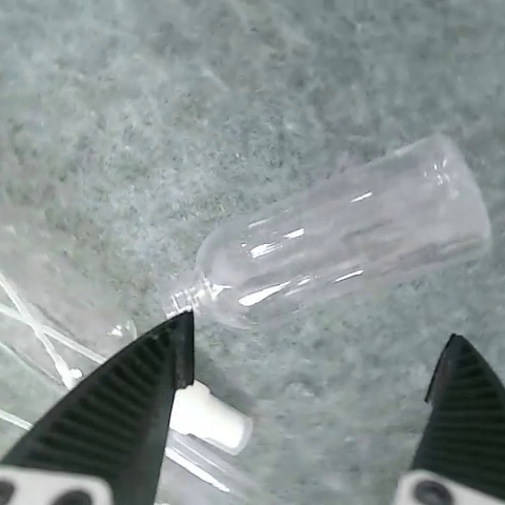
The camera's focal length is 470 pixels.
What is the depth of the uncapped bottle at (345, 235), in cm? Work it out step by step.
Real span ≈ 12.9 cm
Opposite edges: (171, 299), (478, 188)
Span in pixels = √((478 - 171)² + (299 - 188)²) = 326 px
Depth = focal length × real span / span in pixels = 470 × 12.9 / 326 = 18.6 cm
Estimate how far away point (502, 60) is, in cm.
16.2
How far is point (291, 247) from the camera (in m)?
0.19
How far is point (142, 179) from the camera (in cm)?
19.1
